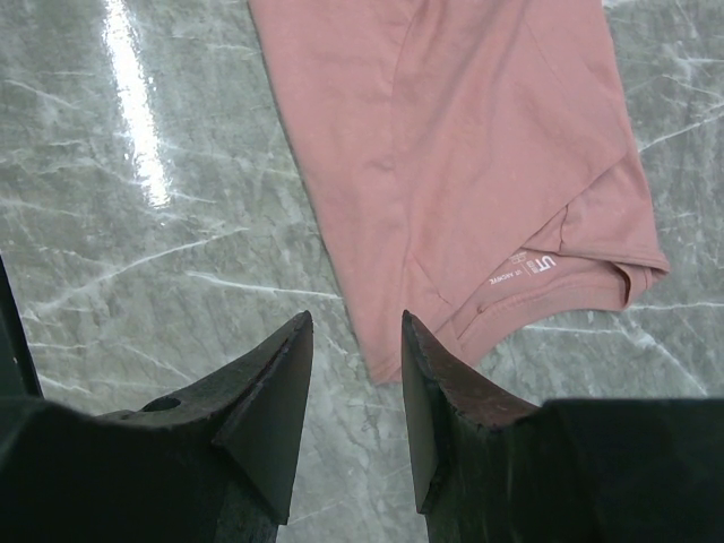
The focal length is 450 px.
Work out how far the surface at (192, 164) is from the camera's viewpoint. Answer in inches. 11.3 inches or so.
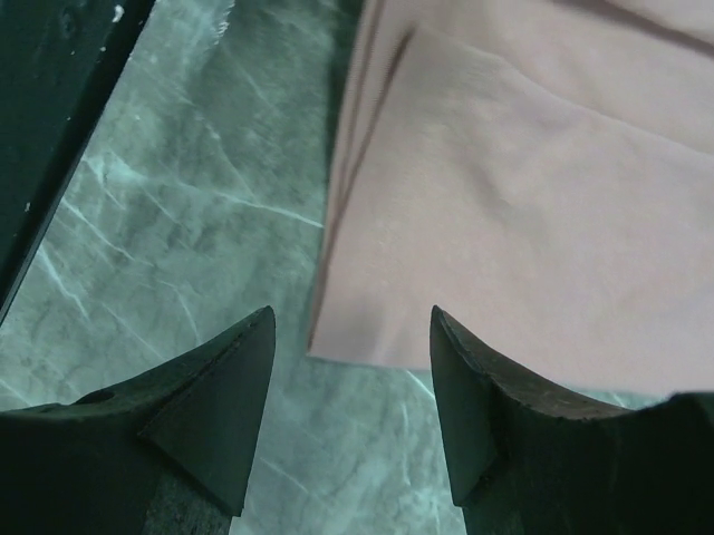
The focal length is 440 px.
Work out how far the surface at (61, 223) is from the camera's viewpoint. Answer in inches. 6.6 inches or so.
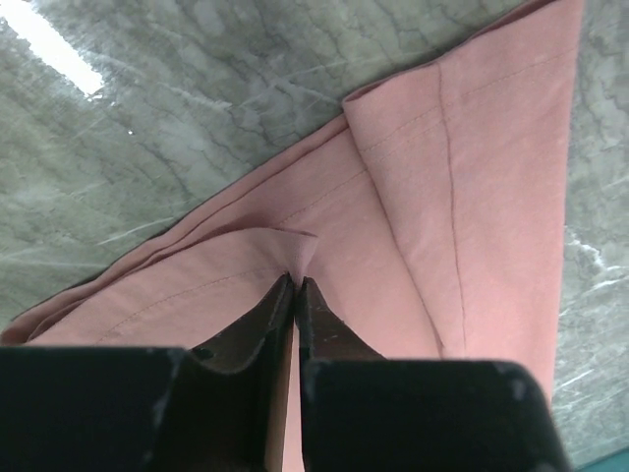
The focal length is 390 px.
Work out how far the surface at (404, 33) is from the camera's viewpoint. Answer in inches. 5.0 inches or so.
